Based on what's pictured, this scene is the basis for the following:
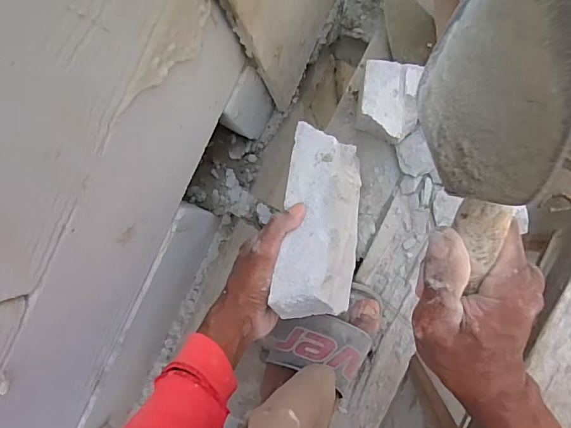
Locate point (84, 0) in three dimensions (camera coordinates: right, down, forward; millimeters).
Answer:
(-117, -124, 263)

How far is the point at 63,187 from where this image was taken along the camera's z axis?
31.8 centimetres

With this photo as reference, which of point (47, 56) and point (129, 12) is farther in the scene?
point (129, 12)

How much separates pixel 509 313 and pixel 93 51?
12.08 inches

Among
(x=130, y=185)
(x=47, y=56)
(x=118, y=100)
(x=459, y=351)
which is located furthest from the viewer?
(x=130, y=185)

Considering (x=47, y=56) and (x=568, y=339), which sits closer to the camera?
(x=47, y=56)

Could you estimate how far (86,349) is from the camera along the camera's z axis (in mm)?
484

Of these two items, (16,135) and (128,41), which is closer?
(16,135)

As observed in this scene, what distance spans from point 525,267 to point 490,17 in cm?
16.1

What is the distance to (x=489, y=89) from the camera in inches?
7.66

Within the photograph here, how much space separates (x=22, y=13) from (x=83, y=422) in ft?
1.60

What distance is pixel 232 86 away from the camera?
0.53m

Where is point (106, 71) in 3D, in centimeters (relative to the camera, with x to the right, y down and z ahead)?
(-12.2, -9.7, 30.6)

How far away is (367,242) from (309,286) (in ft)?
0.61

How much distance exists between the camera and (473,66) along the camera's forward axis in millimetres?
200

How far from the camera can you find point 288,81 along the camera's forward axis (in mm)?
672

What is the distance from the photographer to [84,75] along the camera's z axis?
289 millimetres

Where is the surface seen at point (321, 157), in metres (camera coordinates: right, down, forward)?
(0.040, -0.063, 0.498)

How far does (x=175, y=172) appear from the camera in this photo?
48.7cm

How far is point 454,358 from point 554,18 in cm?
21.1

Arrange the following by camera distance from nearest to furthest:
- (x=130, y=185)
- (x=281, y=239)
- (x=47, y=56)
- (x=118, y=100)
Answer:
1. (x=47, y=56)
2. (x=118, y=100)
3. (x=130, y=185)
4. (x=281, y=239)

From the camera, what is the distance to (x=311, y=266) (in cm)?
44.3

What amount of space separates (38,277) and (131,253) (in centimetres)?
13.8
